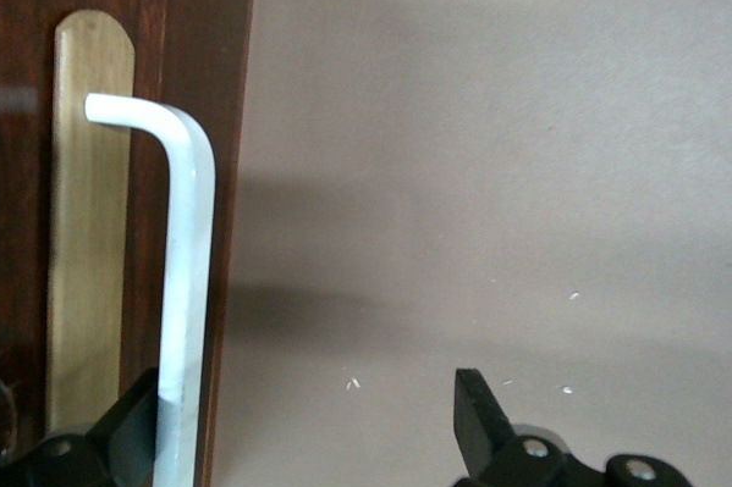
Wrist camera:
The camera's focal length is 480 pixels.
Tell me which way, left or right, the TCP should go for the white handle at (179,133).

It's left for the white handle at (179,133).

